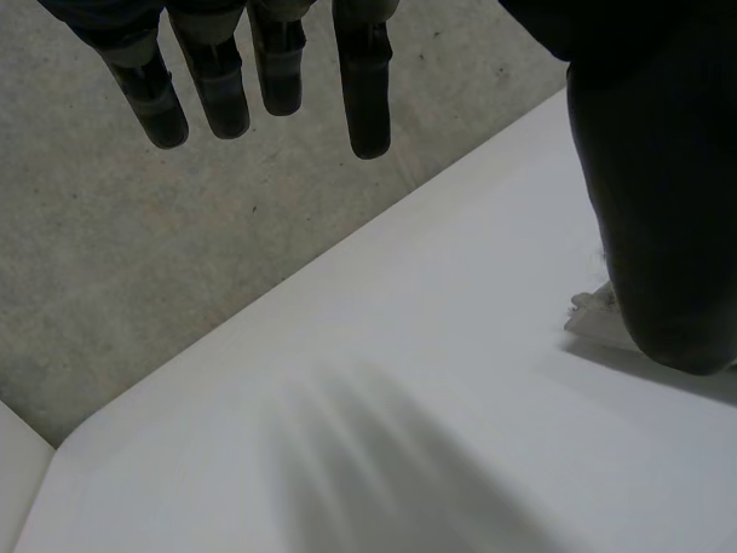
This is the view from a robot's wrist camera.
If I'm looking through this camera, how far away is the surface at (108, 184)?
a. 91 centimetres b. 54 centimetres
b.

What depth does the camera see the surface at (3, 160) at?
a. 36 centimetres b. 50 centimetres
b.

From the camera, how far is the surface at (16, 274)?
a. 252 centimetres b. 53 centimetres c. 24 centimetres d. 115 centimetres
b.

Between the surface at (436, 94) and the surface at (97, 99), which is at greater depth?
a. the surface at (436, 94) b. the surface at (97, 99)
a.

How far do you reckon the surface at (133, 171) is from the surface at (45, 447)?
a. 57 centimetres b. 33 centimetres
b.

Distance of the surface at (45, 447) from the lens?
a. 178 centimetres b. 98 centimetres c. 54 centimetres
c.

